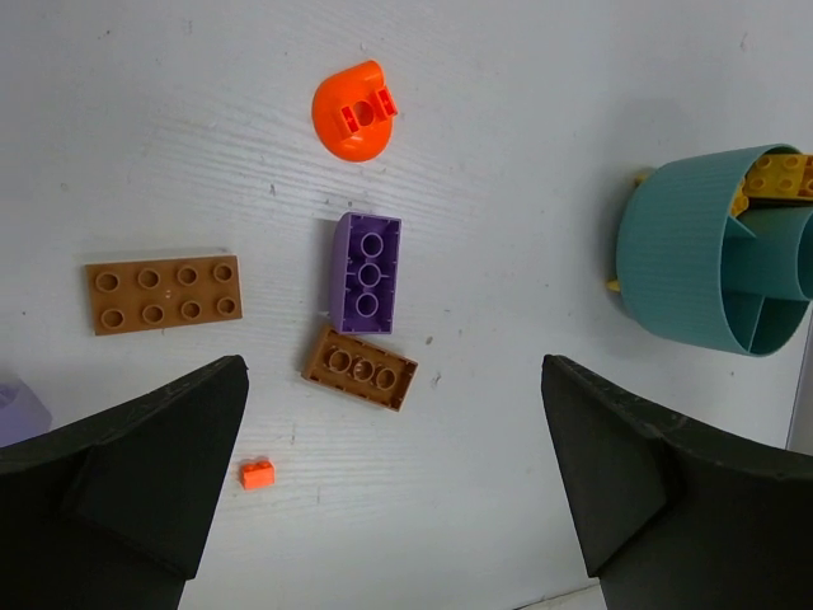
Filling the blank in 'the purple brick seen at (365, 240) is to the ___ of the lilac brick seen at (23, 416)', which word makes it true, left or right?
a: right b: left
a: right
Someone behind the camera has a finger on the lilac brick seen at (23, 416). Should I tell them to slide it right or left to reach the purple brick seen at (365, 240)?
a: left b: right
b: right
